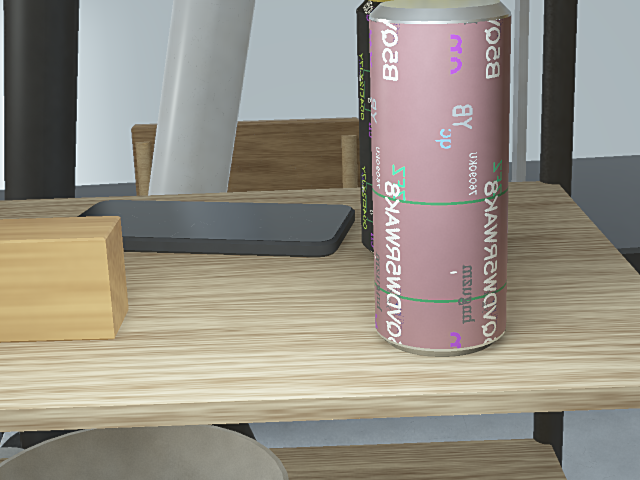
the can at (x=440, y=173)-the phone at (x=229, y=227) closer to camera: can
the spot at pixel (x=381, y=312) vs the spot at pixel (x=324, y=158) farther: spot at pixel (x=324, y=158)
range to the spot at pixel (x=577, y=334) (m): 0.453
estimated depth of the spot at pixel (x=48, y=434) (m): 1.054
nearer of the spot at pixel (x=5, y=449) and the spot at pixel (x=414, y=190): spot at pixel (x=414, y=190)
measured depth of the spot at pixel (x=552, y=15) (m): 0.655
